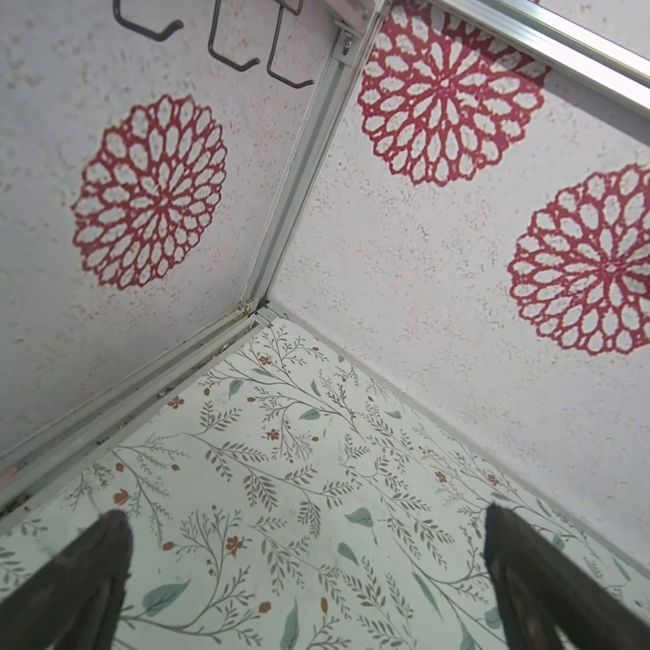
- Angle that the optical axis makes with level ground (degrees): 31
